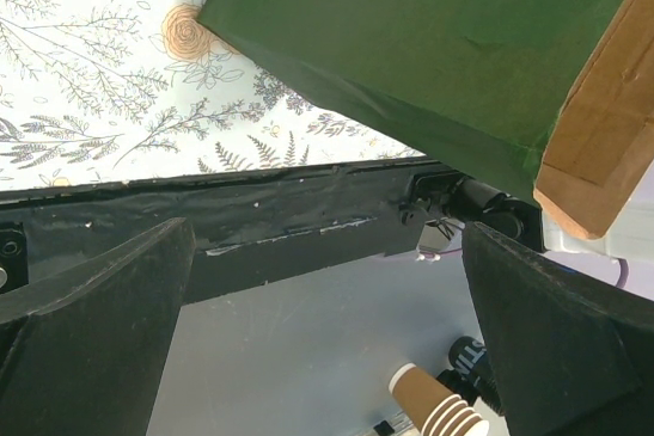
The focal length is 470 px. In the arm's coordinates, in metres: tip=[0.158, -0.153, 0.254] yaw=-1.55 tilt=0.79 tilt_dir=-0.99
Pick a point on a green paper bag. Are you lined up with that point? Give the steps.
Green paper bag: pixel (439, 13)
Going straight down, the gripper lands at: (98, 70)
Offset right in the image ≈ 0.078 m
Offset up in the image ≈ 0.055 m
Image right, in the arm's axes = (cos(yaw), sin(yaw)) = (cos(-1.55), sin(-1.55)) = (0.021, -1.000)
Image up, in the arm's axes = (-sin(yaw), cos(yaw)) = (1.000, 0.021)
Move = offset right × image right + offset up × image up = 0.078 × (0.021, -1.000) + 0.055 × (1.000, 0.021) = (0.057, -0.077) m
Goal = tip + move = (0.158, -0.153) + (0.057, -0.077) = (0.215, -0.230) m
Distance to move = √(0.057² + (-0.077)²) = 0.096 m
Lined up (within 0.02 m)? 0.096 ≥ 0.02, so no
